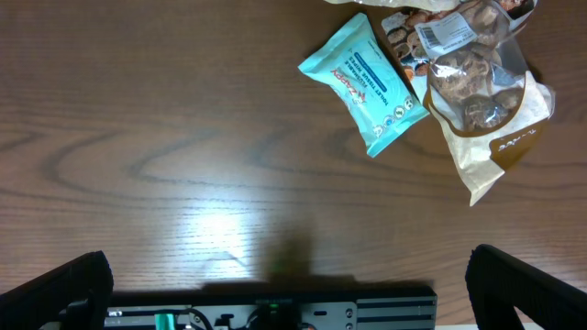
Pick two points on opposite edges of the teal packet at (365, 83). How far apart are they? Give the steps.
Actual span: about 12.4 cm
Opposite edges: (330, 39), (404, 131)
Apparent span = sqrt((404 - 330)^2 + (131 - 39)^2) = 118 px
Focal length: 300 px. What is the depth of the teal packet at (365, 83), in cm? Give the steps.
Depth = focal length * actual span / apparent span = 300 * 12.4 / 118 = 31.5 cm
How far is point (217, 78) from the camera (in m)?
0.326
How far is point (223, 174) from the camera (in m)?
0.346
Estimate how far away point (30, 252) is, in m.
0.356
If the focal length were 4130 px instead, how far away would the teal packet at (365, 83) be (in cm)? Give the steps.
Depth = focal length * actual span / apparent span = 4130 * 12.4 / 118 = 434.0 cm
